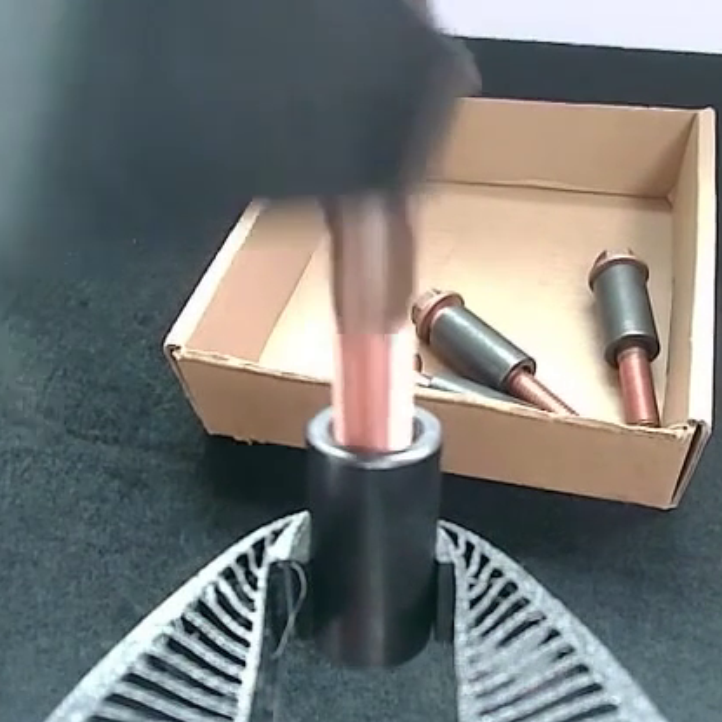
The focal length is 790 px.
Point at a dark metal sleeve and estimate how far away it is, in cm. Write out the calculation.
Position in the image: (373, 503)
Opposite edges: (310, 537), (435, 537)
Size in pixels = 435 - 310 = 125 px
Actual size ~ 1.9 cm
Depth = focal length * actual size / size in pixels = 790 * 1.9 / 125 = 12.0 cm
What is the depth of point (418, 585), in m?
0.119
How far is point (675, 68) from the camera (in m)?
0.406
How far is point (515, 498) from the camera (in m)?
0.259
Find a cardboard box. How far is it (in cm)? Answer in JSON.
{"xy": [540, 183], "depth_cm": 33.2}
